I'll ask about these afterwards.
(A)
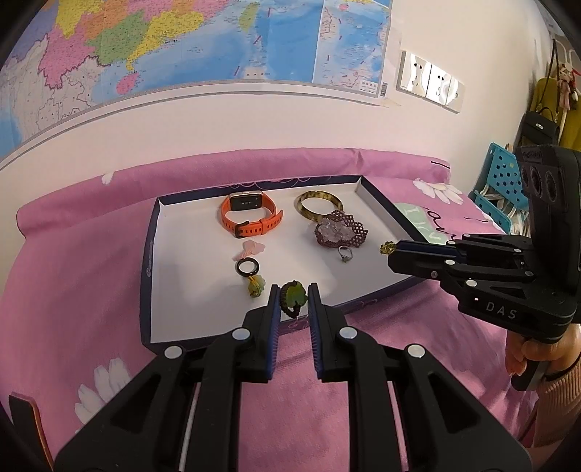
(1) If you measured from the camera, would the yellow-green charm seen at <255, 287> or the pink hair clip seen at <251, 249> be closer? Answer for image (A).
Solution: Pretty sure it's the yellow-green charm.
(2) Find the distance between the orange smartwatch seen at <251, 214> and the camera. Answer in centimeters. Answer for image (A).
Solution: It's roughly 27.2 centimeters from the lens.
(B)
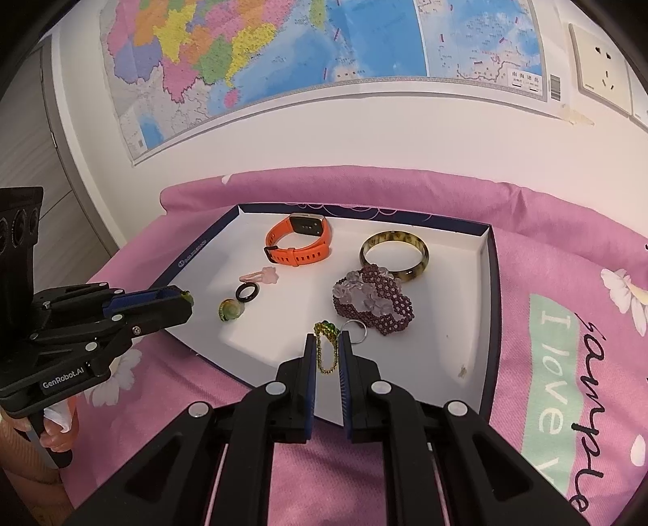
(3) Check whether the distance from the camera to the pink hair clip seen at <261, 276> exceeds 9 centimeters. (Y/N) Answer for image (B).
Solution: Y
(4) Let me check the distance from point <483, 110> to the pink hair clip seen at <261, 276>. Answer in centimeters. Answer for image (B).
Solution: Estimated: 28.5 centimeters.
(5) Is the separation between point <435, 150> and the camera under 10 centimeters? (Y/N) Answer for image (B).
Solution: N
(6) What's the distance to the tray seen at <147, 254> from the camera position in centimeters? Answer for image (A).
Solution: Close to 17.6 centimeters.
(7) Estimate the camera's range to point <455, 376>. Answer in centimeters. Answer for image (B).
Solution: Depth: 13.2 centimeters.
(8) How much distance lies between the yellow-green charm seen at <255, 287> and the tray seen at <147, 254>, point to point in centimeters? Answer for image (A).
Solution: It's about 10.7 centimeters.
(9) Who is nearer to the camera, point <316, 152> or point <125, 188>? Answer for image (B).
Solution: Point <316, 152> is closer to the camera.
